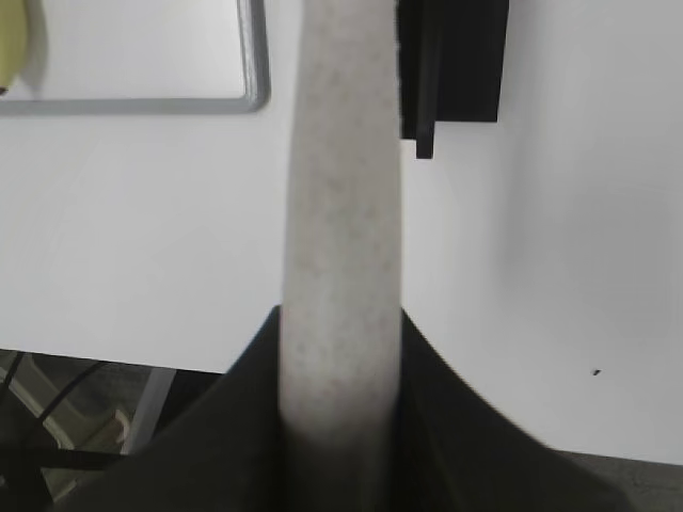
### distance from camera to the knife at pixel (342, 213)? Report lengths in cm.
Its depth is about 8.4cm.

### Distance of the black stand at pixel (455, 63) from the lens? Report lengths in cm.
That's 24.7cm.

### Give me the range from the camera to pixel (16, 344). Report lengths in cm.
Looks like 35.7cm.

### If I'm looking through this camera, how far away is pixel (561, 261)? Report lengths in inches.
Approximately 10.8in.

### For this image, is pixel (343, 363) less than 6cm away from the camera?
No.

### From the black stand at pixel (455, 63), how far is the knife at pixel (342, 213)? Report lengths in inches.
About 7.4in apart.

